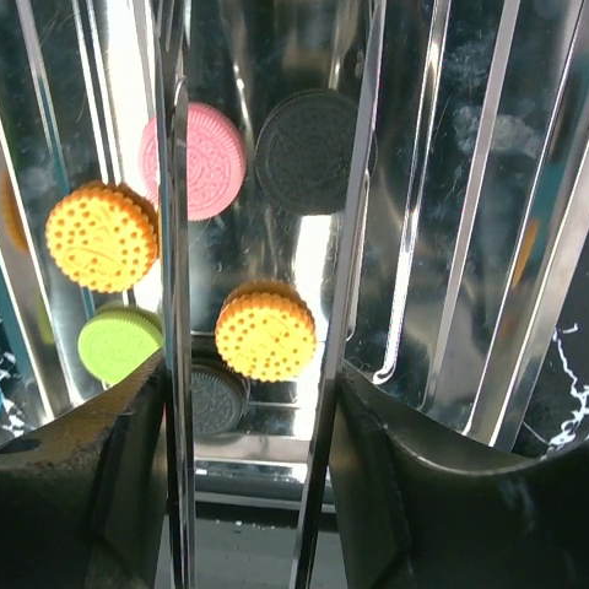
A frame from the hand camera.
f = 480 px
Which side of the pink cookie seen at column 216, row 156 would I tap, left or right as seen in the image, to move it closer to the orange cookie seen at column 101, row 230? Right.
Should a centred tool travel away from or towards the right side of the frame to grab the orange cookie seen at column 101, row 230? Away from.
